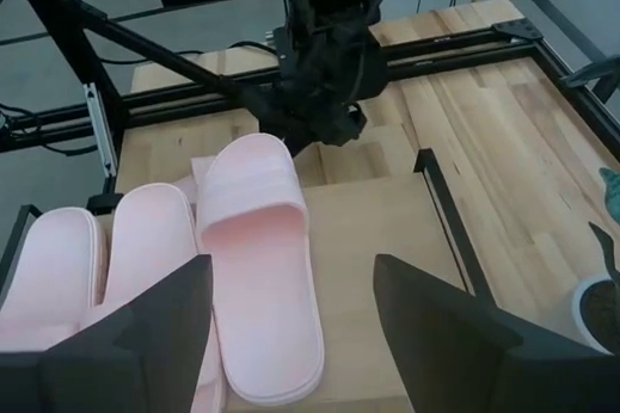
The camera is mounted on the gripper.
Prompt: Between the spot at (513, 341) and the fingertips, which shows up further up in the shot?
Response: the fingertips

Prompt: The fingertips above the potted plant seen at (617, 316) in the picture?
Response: yes

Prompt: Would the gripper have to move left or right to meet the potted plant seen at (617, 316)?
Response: right

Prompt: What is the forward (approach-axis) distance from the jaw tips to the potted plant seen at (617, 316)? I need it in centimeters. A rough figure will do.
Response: 19 centimetres

